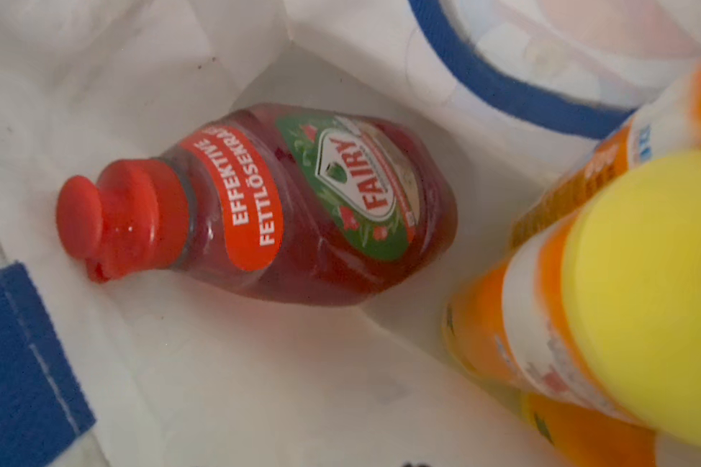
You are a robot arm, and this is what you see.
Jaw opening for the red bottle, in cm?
7.5 centimetres
